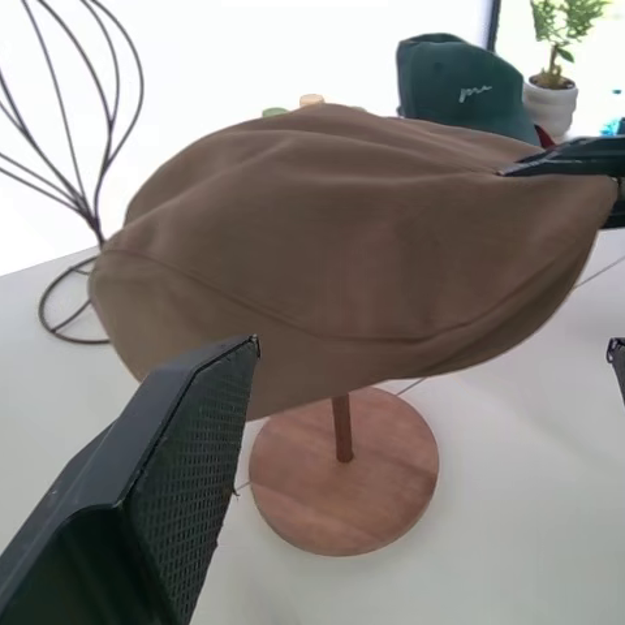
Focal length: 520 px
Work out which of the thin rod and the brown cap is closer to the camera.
The brown cap.
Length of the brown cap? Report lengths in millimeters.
213 millimeters.
